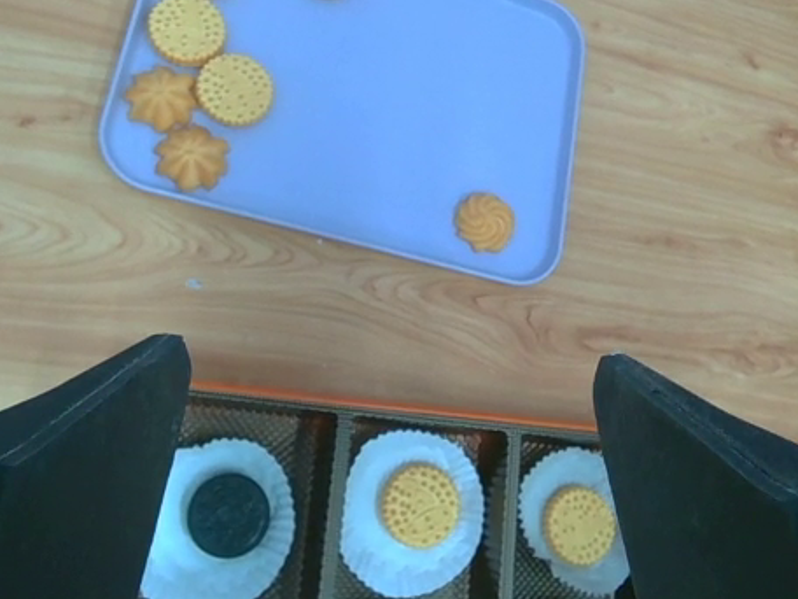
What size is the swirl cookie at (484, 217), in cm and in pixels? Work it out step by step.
True size ≈ 3.9 cm
Opposite edges: (484, 193), (484, 251)
Apparent size = 251 − 193 = 58 px
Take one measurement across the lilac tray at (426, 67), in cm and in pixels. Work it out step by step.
True size ≈ 31.2 cm
Opposite edges: (129, 20), (573, 141)
Apparent size = √((573 − 129)² + (141 − 20)²) = 460 px
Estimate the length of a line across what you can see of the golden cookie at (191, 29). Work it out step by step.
True size ≈ 4.7 cm
Opposite edges: (147, 29), (224, 29)
Apparent size = 224 − 147 = 77 px
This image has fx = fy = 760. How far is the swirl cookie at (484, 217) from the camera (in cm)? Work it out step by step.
Distance = focal length × true size ÷ apparent size = 760 × 3.9 ÷ 58 = 51.1 cm
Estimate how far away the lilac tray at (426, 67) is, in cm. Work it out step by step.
Distance = focal length × true size ÷ apparent size = 760 × 31.2 ÷ 460 = 51.5 cm
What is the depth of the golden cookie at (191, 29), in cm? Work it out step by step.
Distance = focal length × true size ÷ apparent size = 760 × 4.7 ÷ 77 = 46.4 cm
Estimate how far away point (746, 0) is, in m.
0.641
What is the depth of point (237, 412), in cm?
43.6
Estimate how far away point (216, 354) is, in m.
0.449
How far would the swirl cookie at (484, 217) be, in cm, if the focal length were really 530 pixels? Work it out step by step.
Distance = focal length × true size ÷ apparent size = 530 × 3.9 ÷ 58 = 35.6 cm
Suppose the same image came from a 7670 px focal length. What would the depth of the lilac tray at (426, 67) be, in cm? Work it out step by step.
Distance = focal length × true size ÷ apparent size = 7670 × 31.2 ÷ 460 = 520.2 cm
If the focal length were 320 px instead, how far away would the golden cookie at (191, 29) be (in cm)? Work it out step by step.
Distance = focal length × true size ÷ apparent size = 320 × 4.7 ÷ 77 = 19.5 cm
